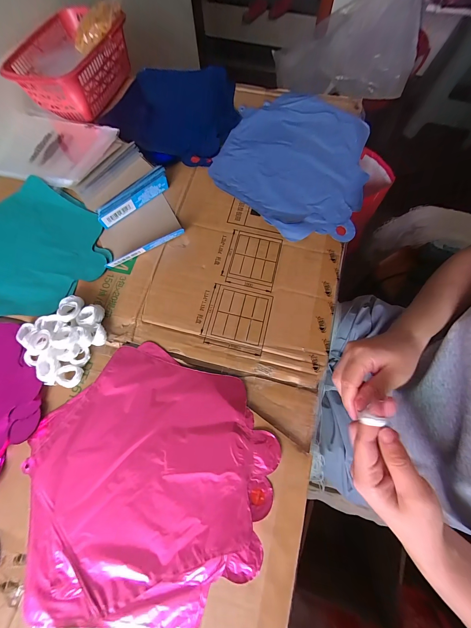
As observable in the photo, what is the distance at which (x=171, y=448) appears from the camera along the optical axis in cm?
27.6

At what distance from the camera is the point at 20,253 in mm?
369

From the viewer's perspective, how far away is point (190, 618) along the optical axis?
235 mm

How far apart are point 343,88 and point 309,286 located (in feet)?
6.414

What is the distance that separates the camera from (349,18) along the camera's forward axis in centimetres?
165.7

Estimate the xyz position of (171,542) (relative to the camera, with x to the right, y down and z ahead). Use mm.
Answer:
(-64, 230, 252)

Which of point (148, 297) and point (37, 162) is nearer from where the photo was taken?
point (148, 297)

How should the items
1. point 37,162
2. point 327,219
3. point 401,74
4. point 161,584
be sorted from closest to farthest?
point 161,584, point 327,219, point 37,162, point 401,74

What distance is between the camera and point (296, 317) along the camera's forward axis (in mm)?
327

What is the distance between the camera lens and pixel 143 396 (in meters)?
0.292

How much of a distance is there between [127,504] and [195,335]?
0.192 meters

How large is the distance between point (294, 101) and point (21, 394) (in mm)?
639

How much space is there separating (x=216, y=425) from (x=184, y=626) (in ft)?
0.568

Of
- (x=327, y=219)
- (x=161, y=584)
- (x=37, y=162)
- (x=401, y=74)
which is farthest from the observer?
(x=401, y=74)

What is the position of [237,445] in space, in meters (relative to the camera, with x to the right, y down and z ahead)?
(0.002, 0.145, 0.276)

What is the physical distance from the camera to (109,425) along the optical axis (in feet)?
0.934

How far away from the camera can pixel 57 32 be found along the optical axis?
460 millimetres

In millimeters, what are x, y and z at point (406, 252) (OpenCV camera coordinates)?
(505, -181, 730)

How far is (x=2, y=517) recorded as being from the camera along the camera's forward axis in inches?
10.47

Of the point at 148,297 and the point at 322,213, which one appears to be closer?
the point at 148,297

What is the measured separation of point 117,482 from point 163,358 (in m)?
0.137

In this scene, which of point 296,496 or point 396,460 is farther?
point 296,496

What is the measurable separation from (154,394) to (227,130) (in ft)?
1.466
